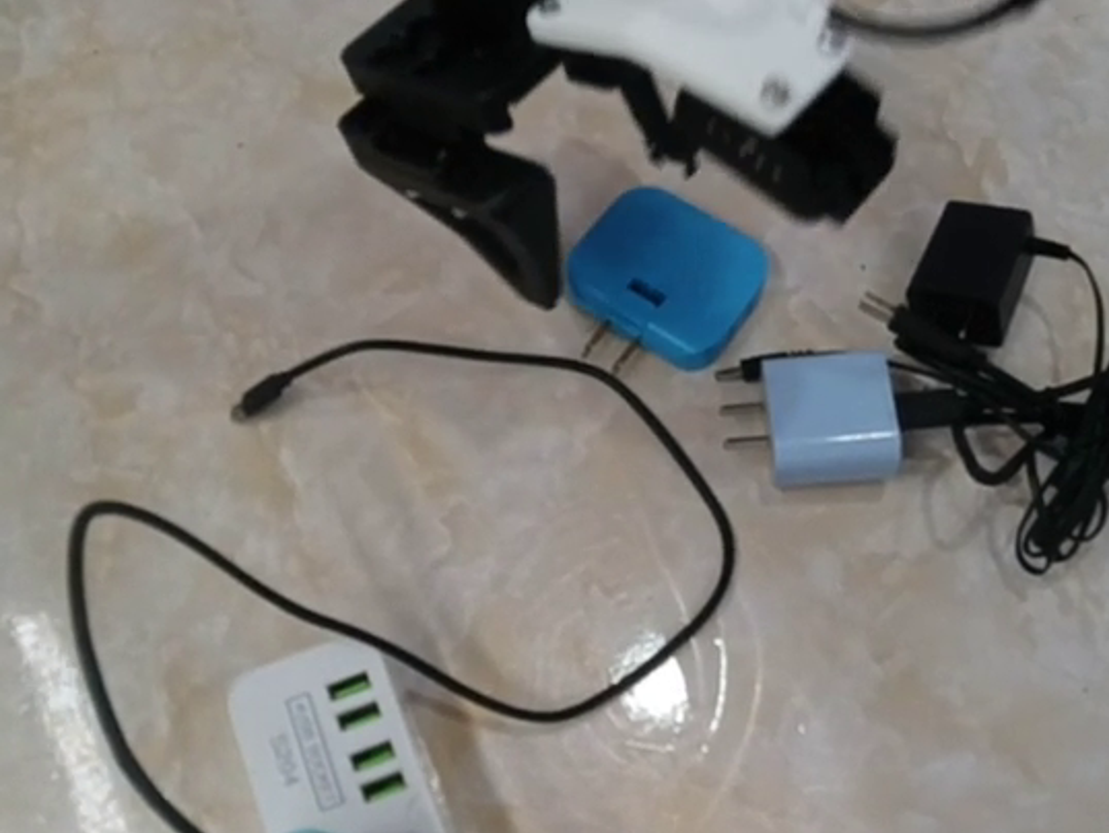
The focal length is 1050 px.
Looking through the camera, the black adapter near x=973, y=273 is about 0.366 metres away.
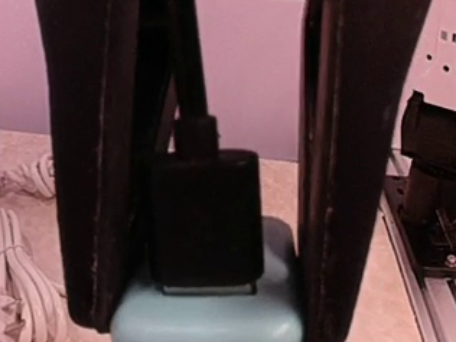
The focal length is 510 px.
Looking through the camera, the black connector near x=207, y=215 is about 0.066 metres away.
